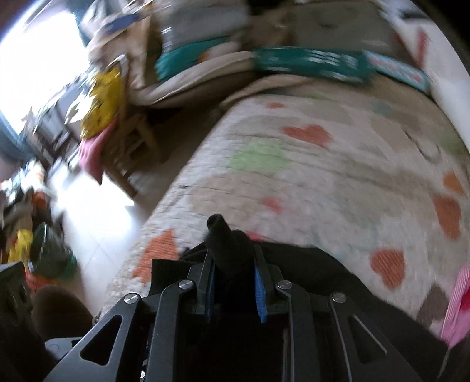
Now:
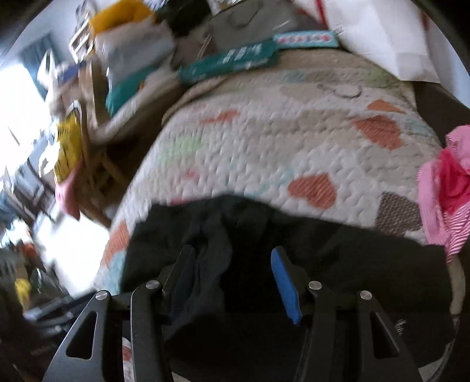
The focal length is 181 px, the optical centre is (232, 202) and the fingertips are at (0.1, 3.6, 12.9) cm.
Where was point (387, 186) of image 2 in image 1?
[437, 277]
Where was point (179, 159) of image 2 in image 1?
[256, 175]
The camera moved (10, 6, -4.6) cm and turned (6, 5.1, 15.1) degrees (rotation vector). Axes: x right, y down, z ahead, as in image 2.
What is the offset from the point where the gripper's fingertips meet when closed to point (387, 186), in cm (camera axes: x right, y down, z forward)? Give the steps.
Match in image 1: (437, 277)
Lens distortion: too large to triangulate
Estimated depth ≈ 16.9 cm
Right of the camera ≈ 20.0 cm
Down from the camera ≈ -2.1 cm
From the fingertips = (right, down, depth) − fingertips = (20.0, -2.1, 16.9) − (0.1, 3.6, 12.9) = (19.9, -5.7, 4.0) cm
Between the fingers? no
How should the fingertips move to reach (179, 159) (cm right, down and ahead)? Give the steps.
Match in image 1: (256, 175)
Lens distortion: small
Without the rotation = (256, 175) rotated by (-6, -5.1, -15.1) degrees = (235, 191)
Shift in x = 235 − 179 = 56 px
Pixels from centre = 235 − 232 = 3 px
Depth = (focal length × move right − pixels from centre × move ahead) ÷ shift = (181 × 10 − 3 × (-4.6)) ÷ 56 = (1810 − (-13.8)) ÷ 56 = 1823.8 ÷ 56 = 32.6 cm
Right of the camera ≈ -9.9 cm
Down from the camera ≈ -8.1 cm
From the fingertips = (right, down, depth) − fingertips = (-9.9, -8.1, 32.6) − (0.1, 3.6, 12.9) = (-10.0, -11.7, 19.7) cm
Between the fingers? no
